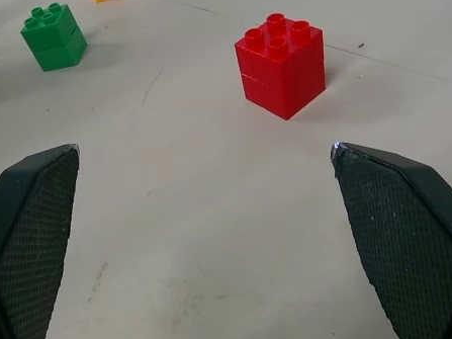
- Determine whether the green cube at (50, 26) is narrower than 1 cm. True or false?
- false
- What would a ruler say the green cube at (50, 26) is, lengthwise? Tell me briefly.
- 4.0 cm.
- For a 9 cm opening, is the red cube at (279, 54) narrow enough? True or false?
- true
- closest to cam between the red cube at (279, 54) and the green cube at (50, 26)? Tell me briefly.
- Closer: the red cube
